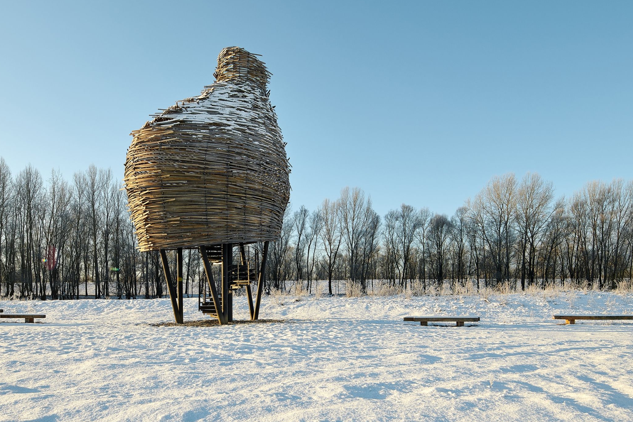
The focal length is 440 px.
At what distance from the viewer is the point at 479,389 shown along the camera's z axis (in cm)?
440

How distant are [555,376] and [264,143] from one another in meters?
7.84

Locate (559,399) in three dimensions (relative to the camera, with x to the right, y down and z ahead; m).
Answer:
(2.12, 1.65, 4.07)

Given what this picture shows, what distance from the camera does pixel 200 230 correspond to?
10255 millimetres

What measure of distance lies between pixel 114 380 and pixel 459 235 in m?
52.2

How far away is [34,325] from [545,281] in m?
41.5

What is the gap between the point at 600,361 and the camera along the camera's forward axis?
19.3 ft

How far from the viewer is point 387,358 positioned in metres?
6.05

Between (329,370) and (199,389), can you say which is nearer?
(199,389)

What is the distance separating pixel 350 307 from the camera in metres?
17.2

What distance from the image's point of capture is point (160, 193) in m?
10.1

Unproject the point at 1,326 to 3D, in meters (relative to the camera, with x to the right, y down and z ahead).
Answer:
(-8.08, 2.96, 10.90)

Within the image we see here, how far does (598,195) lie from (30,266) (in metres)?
49.7

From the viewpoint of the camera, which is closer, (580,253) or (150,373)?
(150,373)

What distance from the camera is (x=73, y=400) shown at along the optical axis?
366cm

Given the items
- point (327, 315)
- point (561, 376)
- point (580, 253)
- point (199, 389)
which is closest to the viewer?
point (199, 389)

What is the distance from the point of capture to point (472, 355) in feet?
21.3

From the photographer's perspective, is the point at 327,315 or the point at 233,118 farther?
the point at 327,315

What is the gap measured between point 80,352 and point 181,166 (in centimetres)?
488

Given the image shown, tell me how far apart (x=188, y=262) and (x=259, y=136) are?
28.8m

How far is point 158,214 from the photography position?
1022cm

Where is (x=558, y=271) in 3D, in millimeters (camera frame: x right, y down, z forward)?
(28144, 6995, 53553)

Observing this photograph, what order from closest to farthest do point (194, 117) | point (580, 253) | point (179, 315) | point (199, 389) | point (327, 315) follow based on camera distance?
point (199, 389) < point (194, 117) < point (179, 315) < point (327, 315) < point (580, 253)
